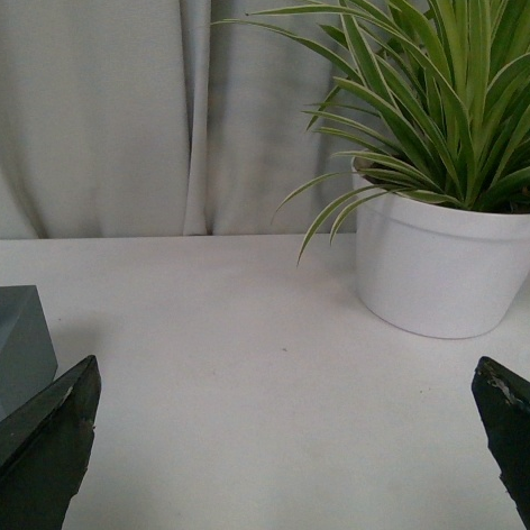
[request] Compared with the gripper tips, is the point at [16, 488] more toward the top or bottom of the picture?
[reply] bottom
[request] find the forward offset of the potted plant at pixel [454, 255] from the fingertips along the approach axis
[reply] ~9.0in
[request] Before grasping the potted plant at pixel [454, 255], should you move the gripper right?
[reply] yes
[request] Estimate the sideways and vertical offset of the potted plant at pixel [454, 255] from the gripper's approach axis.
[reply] 6.2in right / 3.8in down
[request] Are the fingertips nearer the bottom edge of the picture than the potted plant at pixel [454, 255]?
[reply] yes
